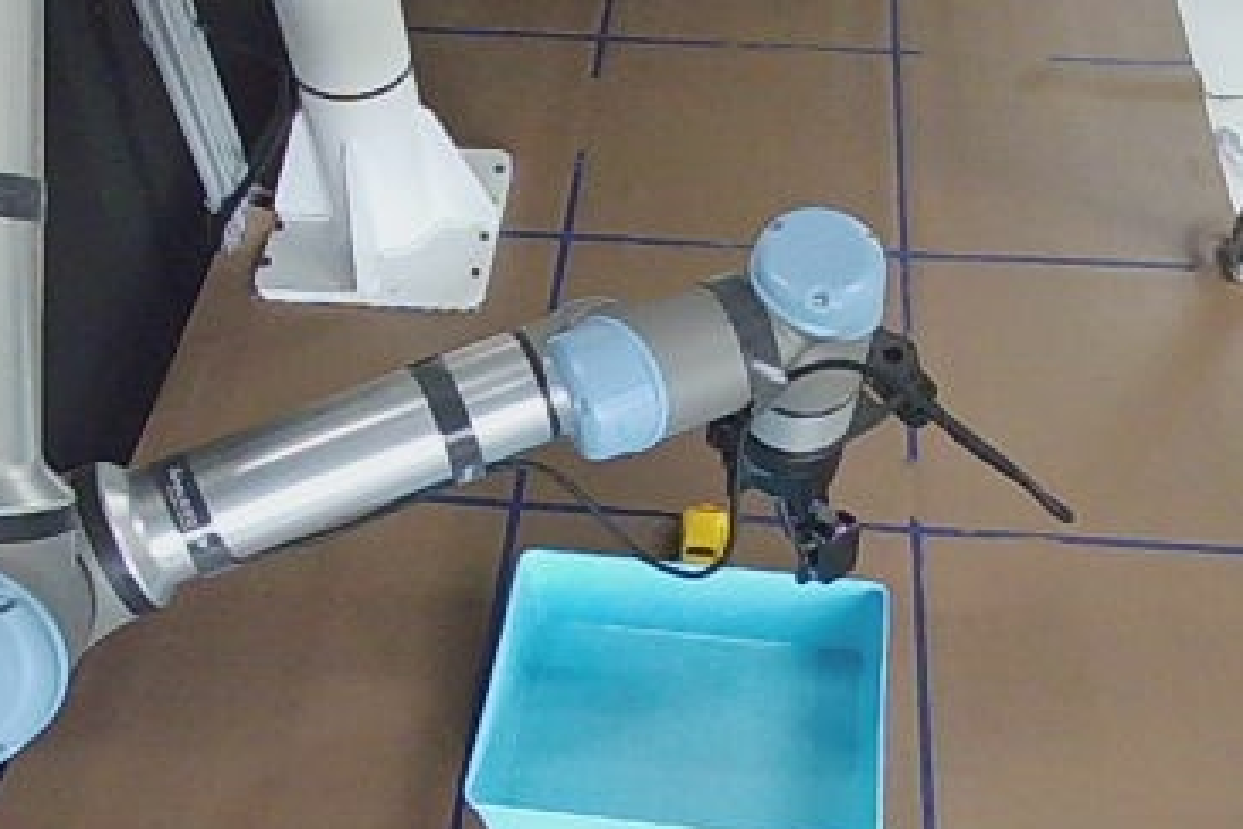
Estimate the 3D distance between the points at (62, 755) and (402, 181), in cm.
69.0
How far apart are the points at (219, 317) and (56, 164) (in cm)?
83.1
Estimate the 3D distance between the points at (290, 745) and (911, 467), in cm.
65.9
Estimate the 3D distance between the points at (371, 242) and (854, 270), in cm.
85.8
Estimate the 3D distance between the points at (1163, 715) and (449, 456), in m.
0.697
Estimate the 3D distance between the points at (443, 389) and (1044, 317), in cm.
85.6
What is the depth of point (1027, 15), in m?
1.764
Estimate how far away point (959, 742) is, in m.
1.106
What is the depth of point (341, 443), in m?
0.760
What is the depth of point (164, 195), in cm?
152.2
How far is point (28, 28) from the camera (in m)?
0.573
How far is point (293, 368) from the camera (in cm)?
135.8
